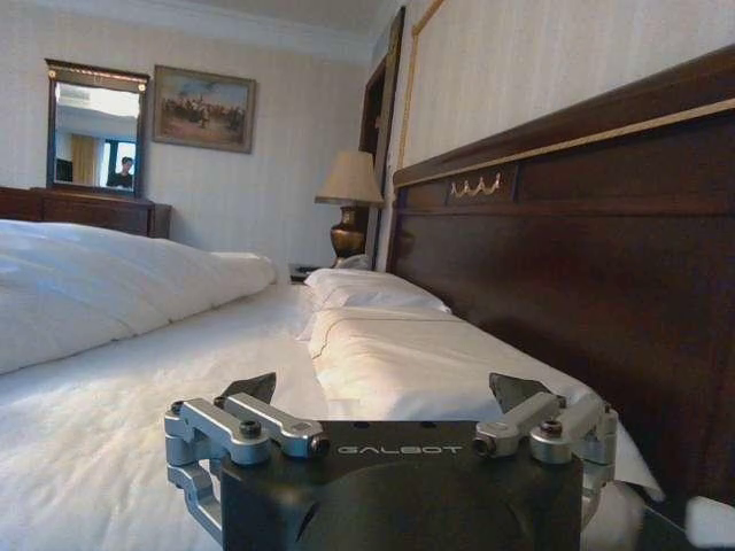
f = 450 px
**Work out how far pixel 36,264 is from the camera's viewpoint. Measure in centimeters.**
87.0 centimeters

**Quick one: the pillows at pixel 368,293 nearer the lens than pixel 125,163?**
yes

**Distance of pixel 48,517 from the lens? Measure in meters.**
0.464 meters

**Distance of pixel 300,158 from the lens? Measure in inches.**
154.4 inches

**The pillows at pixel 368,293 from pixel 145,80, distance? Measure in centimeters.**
320.0 centimeters

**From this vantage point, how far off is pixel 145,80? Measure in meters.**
3.598 meters

